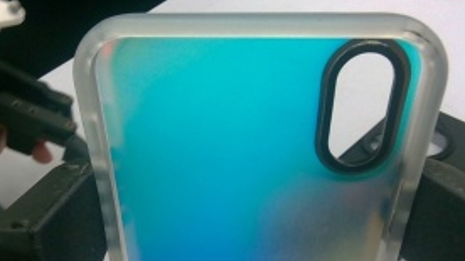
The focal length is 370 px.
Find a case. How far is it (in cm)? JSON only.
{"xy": [245, 191], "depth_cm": 8.1}
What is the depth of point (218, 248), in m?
0.086
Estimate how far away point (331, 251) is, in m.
0.087
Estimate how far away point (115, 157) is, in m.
0.077
